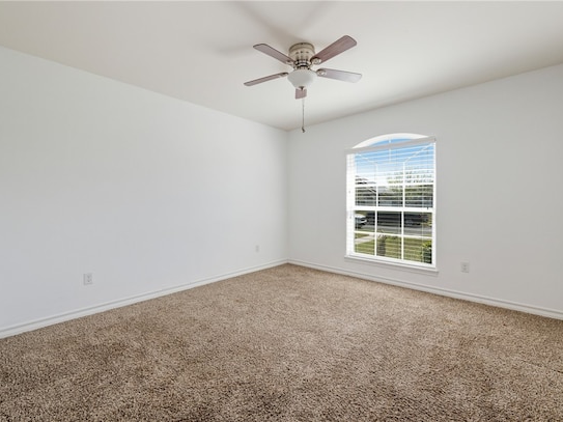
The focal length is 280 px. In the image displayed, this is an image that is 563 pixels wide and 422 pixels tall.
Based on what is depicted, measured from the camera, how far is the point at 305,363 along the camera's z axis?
2061mm

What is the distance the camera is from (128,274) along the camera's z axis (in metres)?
3.19

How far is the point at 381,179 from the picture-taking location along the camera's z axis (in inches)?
163

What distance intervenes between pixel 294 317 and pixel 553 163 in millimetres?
2978

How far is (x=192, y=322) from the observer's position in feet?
8.94

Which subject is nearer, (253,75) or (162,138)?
(253,75)

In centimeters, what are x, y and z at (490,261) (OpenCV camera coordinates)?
(234, 57, 318)

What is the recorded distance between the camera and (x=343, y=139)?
4470mm

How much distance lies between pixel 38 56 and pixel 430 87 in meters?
4.02

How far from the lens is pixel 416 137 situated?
376 cm

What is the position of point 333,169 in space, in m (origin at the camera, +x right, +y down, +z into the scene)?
(0.85, -0.68, 4.62)

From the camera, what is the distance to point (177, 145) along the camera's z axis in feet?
11.9

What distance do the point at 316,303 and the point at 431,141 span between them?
2478 mm

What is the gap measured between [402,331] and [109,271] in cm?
305

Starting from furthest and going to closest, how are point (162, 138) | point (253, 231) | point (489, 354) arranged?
point (253, 231) → point (162, 138) → point (489, 354)

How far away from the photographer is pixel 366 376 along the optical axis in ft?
6.24

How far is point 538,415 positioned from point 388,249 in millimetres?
2588

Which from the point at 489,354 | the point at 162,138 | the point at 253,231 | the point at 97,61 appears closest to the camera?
the point at 489,354

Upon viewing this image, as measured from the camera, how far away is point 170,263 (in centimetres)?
358

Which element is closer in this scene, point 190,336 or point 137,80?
point 190,336

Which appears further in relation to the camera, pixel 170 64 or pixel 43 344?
pixel 170 64

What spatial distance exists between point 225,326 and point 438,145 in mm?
3246

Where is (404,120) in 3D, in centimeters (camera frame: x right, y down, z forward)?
(165, -121, 378)
